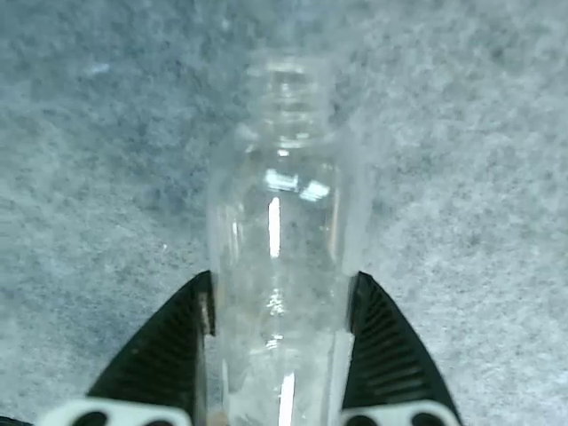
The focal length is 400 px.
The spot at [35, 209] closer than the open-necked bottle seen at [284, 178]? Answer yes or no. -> No.
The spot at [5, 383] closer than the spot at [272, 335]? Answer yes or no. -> No.
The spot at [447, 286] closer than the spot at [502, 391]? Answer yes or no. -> Yes.
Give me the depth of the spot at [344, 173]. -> Around 11.4 cm.
